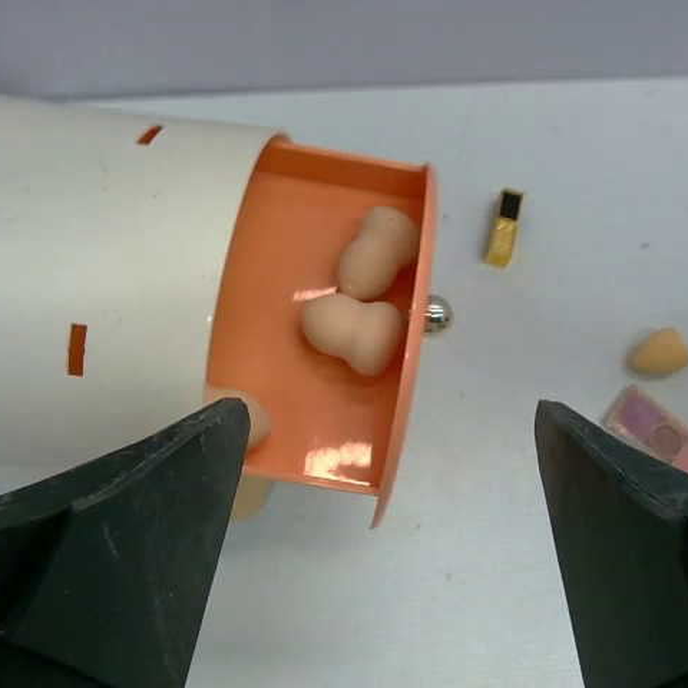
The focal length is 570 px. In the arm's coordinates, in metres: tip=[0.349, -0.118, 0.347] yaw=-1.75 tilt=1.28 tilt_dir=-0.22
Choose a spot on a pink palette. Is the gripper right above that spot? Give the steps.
Pink palette: at (638, 416)
Where the gripper would land: (363, 488)
Error right in the image ≈ 0.253 m
Error up in the image ≈ 0.099 m
Image right, in the arm's axes = (cos(yaw), sin(yaw)) = (cos(-1.75), sin(-1.75)) = (-0.178, -0.984)
Image up, in the arm's axes = (-sin(yaw), cos(yaw)) = (0.984, -0.178)
Move = error right × image right + error up × image up = 0.253 × (-0.178, -0.984) + 0.099 × (0.984, -0.178) = (0.052, -0.267) m
Goal = tip + move = (0.349, -0.118) + (0.052, -0.267) = (0.401, -0.385) m
Distance to move = √(0.052² + (-0.267)²) = 0.272 m
Lined up (within 0.02 m)? 0.272 ≥ 0.02, so no
